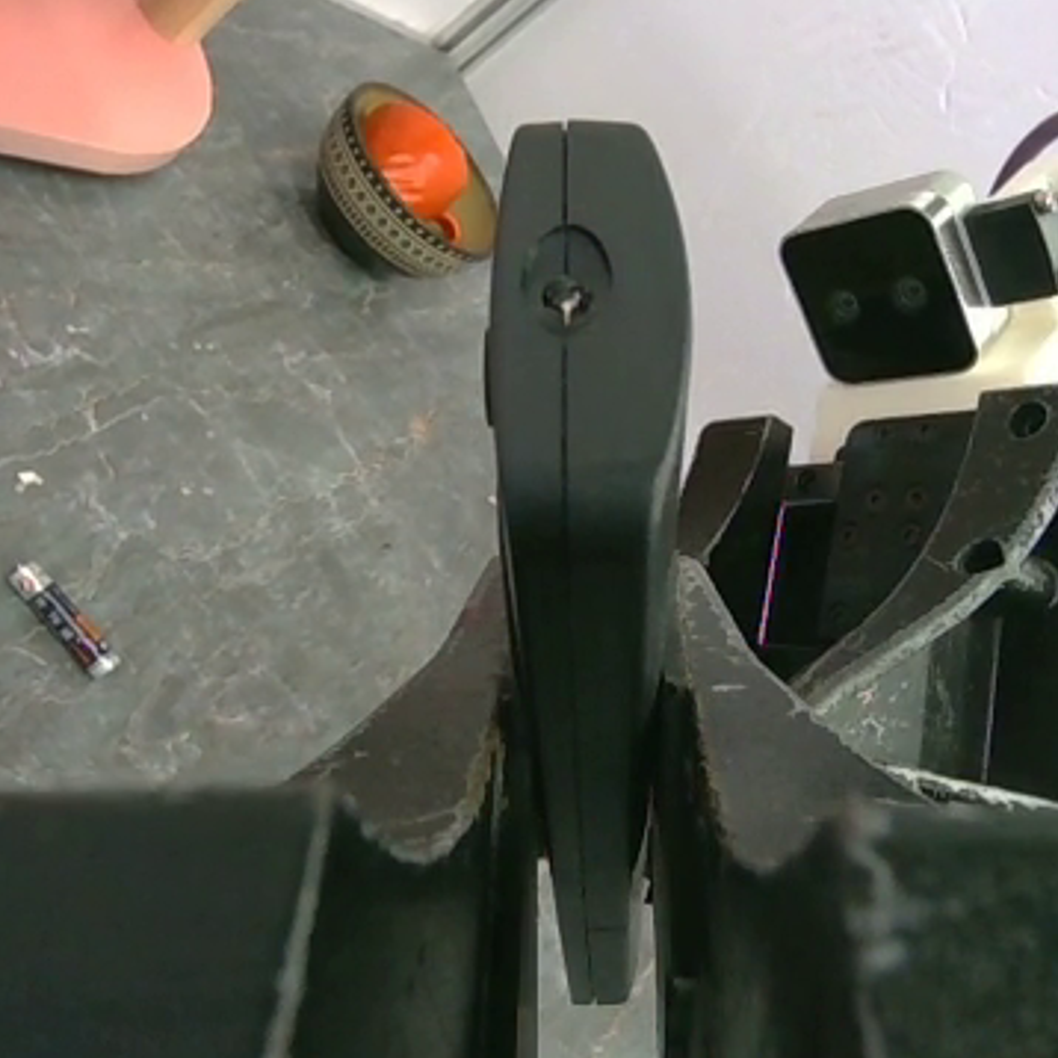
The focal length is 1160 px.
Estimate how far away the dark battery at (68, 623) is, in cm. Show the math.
Actual span ≈ 4.4 cm
Endpoints: (19, 566), (111, 673)
Span in pixels = √((111 − 19)² + (673 − 566)²) = 141 px
Depth = focal length × actual span ÷ span in pixels = 1160 × 4.4 ÷ 141 = 36.2 cm
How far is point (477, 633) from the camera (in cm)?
12.0
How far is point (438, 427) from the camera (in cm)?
61.4
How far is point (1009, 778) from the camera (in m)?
0.202
